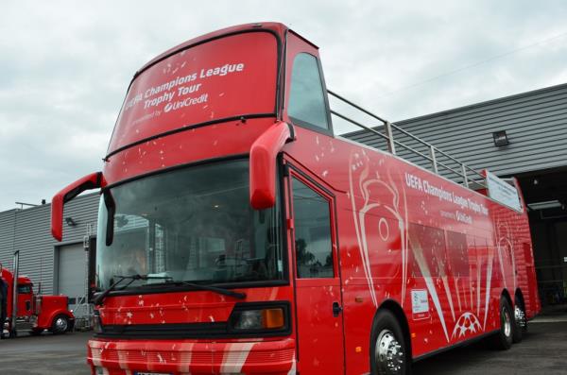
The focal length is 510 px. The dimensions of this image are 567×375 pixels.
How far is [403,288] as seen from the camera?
19.5 ft

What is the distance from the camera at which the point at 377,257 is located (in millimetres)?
5520

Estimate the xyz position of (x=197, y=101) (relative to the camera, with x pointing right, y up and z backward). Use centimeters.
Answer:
(-83, 82, -483)

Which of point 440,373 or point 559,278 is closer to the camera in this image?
point 440,373

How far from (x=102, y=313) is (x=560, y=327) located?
501 inches

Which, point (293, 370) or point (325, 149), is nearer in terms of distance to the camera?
point (293, 370)

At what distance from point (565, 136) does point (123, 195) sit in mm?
13174

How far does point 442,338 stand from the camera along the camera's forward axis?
22.0 feet

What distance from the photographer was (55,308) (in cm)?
2192

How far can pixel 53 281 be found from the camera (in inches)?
1062

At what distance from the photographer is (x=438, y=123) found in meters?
16.0

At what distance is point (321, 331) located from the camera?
4.30 m

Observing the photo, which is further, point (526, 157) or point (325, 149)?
point (526, 157)

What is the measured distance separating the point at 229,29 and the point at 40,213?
26276 mm

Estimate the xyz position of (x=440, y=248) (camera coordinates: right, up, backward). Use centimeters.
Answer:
(226, -88, -727)

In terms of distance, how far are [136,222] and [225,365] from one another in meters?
1.66

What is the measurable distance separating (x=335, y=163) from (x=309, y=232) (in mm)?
971

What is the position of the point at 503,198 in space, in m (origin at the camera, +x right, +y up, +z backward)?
(4.91, -0.25, -11.31)

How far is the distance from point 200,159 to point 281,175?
2.49 ft

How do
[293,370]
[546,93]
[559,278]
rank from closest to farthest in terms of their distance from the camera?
[293,370] → [546,93] → [559,278]

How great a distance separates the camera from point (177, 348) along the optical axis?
412cm

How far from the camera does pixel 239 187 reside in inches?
166

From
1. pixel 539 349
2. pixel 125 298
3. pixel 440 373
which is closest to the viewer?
pixel 125 298
